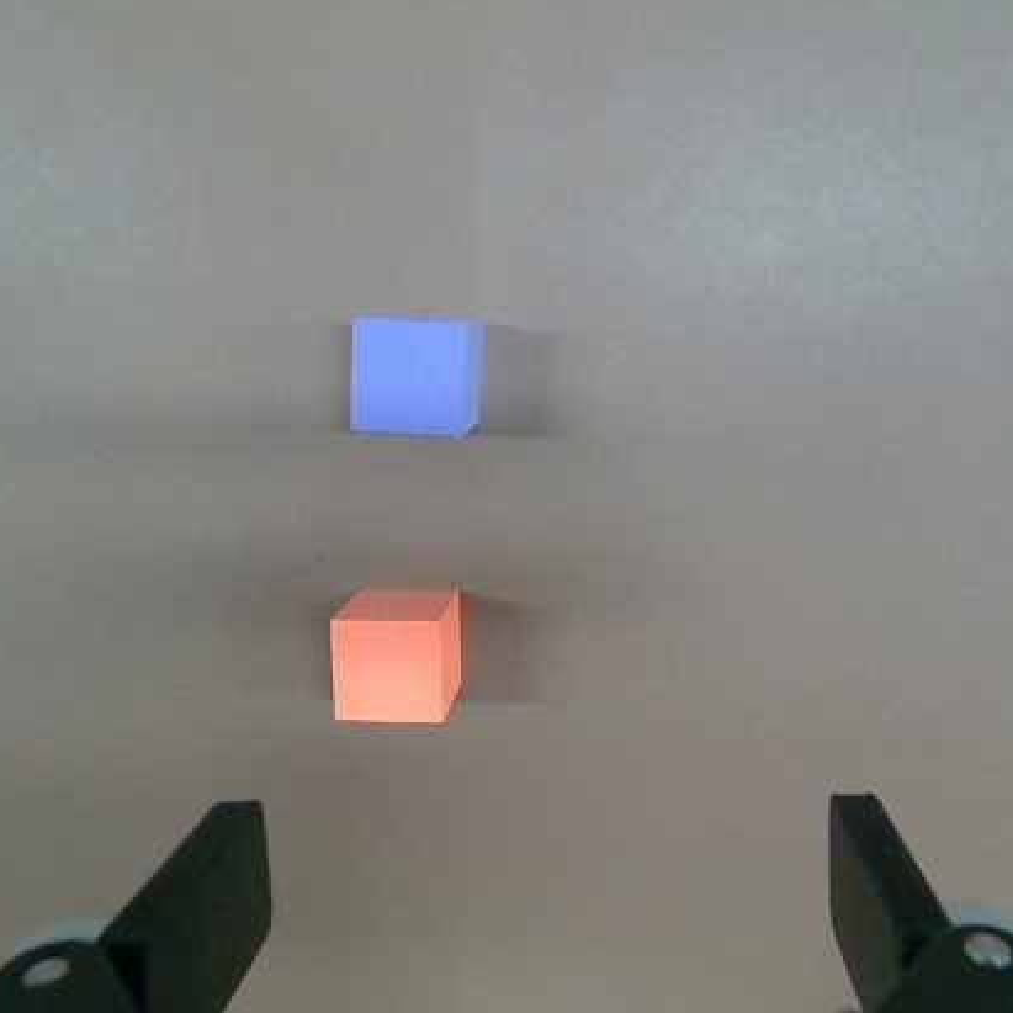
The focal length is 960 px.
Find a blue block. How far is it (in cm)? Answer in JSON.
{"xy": [417, 366], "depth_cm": 50.0}
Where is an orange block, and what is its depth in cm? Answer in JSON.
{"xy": [395, 637], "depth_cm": 53.1}
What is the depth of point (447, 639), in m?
0.552
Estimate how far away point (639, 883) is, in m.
0.621
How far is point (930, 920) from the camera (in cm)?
11.3
